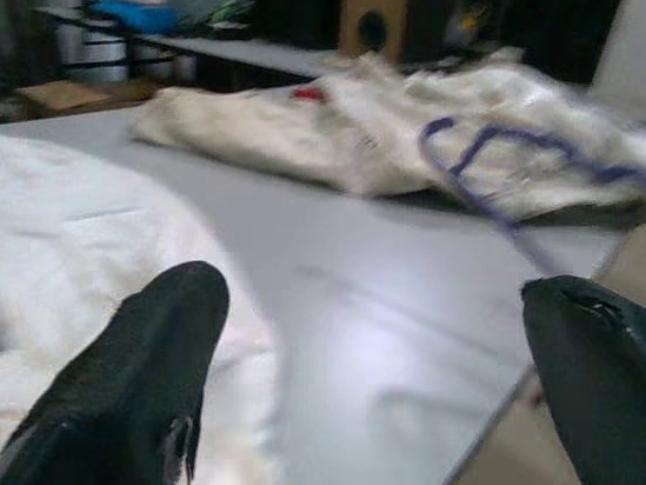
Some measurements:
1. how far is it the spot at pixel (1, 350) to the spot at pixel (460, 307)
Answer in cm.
Looks like 29.5 cm.
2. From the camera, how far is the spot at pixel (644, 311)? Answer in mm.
The spot at pixel (644, 311) sits about 75 mm away.
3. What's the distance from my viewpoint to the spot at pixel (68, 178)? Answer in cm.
47.1 cm from the camera.
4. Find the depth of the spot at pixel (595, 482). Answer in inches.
The spot at pixel (595, 482) sits about 2.9 in away.
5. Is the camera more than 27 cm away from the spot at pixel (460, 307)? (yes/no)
yes
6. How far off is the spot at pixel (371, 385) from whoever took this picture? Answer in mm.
About 278 mm.
